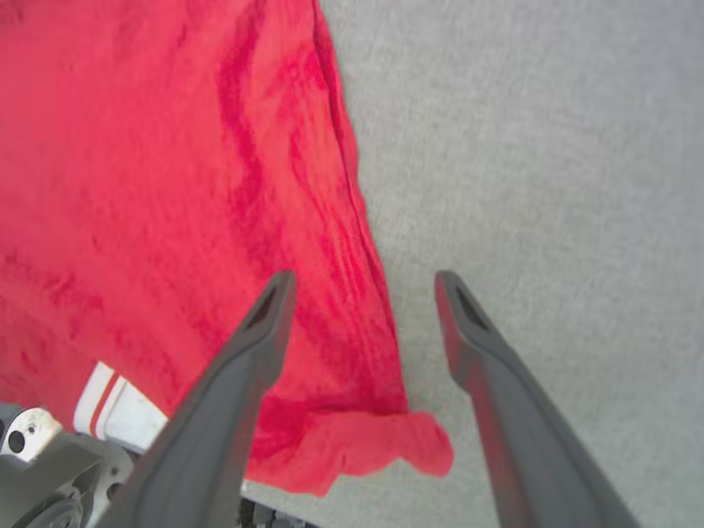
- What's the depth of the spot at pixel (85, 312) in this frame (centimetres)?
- Close to 18.7 centimetres.
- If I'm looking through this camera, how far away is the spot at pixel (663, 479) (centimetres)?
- That's 16.8 centimetres.
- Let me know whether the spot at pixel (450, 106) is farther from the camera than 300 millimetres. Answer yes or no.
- no
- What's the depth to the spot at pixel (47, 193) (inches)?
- Estimated at 7.2 inches.
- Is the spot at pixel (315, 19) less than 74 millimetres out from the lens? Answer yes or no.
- no
